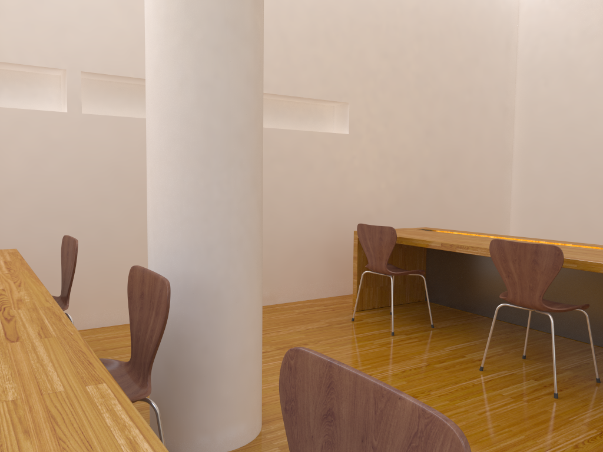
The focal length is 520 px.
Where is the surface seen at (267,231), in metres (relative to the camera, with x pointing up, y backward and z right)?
(-0.04, -4.06, -0.27)

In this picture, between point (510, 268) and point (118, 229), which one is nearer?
point (510, 268)

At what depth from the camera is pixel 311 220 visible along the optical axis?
14.0 ft

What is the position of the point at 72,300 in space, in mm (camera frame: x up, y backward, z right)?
(-475, -3330, -1459)

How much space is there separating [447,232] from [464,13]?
244cm

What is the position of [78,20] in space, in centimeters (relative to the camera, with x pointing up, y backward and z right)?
(127, -323, -138)

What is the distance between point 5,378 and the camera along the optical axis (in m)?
0.93

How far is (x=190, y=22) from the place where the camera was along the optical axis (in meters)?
1.71

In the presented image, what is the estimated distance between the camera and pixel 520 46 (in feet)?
18.1

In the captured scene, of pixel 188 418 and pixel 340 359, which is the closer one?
pixel 188 418

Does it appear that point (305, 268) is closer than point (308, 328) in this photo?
No

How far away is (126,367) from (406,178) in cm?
365

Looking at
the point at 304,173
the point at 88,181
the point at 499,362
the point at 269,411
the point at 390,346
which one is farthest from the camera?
the point at 304,173

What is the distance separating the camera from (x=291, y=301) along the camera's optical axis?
423 centimetres

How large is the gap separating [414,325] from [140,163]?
2.15 metres

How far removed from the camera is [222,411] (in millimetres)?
1838

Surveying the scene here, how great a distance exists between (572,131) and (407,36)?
1894 millimetres

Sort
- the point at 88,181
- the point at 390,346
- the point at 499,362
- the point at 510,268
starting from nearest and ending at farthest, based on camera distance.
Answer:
1. the point at 510,268
2. the point at 499,362
3. the point at 390,346
4. the point at 88,181

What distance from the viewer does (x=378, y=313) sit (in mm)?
3875

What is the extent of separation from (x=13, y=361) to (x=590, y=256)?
8.41ft

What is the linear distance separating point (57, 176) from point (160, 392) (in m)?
1.92

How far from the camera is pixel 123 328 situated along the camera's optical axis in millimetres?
3410

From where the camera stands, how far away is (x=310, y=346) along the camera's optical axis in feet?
10.1
